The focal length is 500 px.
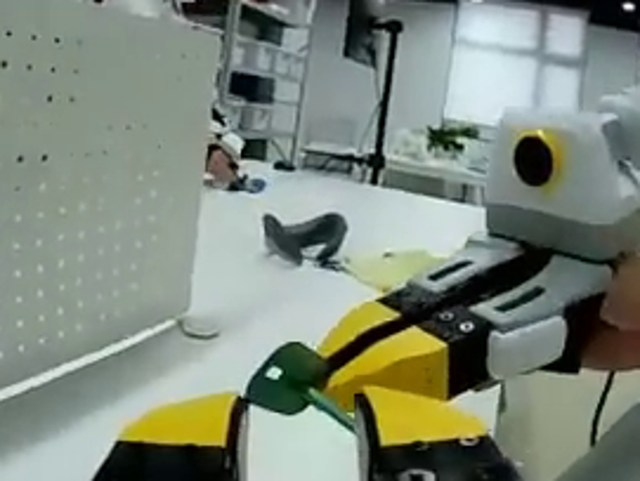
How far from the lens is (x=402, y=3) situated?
5.599m

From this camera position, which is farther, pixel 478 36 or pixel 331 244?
pixel 478 36

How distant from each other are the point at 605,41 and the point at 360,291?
5624 mm

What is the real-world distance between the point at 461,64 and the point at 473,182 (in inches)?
114.67

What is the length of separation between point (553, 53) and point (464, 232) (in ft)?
15.757

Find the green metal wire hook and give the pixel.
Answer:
[284, 383]

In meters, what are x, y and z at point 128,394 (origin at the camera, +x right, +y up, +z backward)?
(-0.188, -0.162, -0.463)

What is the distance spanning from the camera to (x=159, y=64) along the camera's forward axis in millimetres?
476

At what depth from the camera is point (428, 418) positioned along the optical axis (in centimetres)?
9.6

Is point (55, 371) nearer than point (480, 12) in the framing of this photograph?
Yes

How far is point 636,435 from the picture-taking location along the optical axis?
0.257 meters

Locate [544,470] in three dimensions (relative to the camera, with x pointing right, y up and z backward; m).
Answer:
(0.854, -0.909, -1.635)

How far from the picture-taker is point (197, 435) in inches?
3.51

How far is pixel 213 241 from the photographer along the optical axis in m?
1.007

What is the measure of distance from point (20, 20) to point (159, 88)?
0.622 feet

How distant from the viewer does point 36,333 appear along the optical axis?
1.376ft

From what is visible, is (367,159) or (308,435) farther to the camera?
(367,159)

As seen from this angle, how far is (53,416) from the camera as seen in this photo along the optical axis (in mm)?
396
